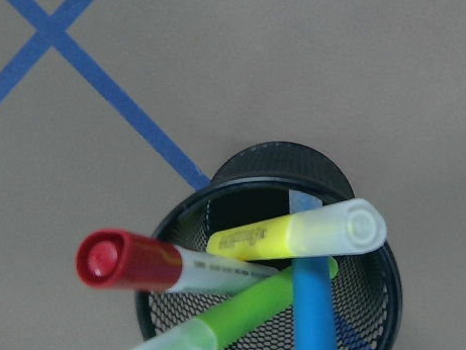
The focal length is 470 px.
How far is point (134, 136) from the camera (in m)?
0.245
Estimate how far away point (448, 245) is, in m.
0.249
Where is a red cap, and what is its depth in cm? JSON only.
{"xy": [118, 259], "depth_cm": 12.0}
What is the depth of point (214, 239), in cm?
22.3
